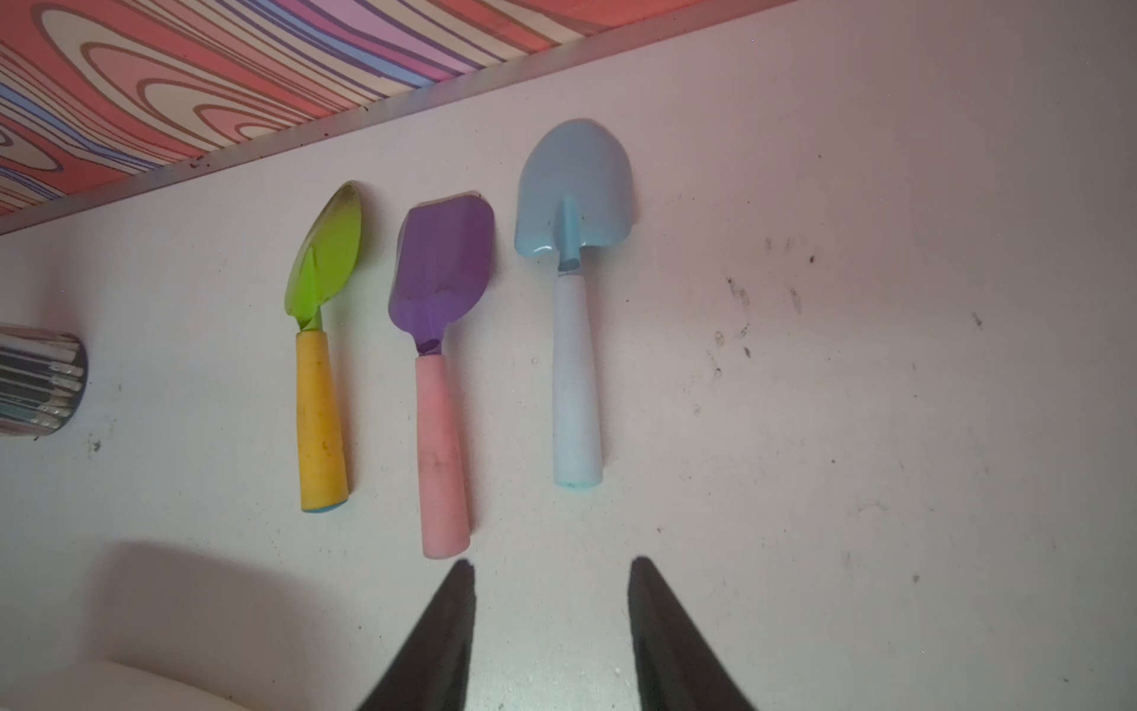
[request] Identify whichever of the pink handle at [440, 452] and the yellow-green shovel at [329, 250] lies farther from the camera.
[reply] yellow-green shovel
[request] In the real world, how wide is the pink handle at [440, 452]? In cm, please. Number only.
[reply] 2.3
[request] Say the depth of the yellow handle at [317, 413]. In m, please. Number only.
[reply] 0.238
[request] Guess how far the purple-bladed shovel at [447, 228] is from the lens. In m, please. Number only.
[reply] 0.246
